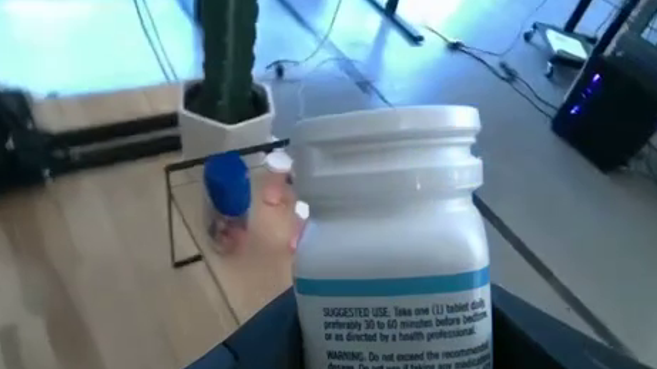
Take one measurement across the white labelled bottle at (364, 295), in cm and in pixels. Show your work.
Physical span ≈ 3.5 cm
Opposite edges: (296, 298), (490, 290)
Span in pixels = √((490 - 296)² + (298 - 290)²) = 194 px
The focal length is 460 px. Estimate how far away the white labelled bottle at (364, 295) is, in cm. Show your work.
Distance from the camera = focal length · physical span / span in pixels = 460 · 3.5 / 194 = 8.3 cm
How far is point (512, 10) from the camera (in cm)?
379.0
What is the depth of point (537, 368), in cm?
7.1
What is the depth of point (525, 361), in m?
0.07
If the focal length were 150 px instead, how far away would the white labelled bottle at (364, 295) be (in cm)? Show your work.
Distance from the camera = focal length · physical span / span in pixels = 150 · 3.5 / 194 = 2.7 cm
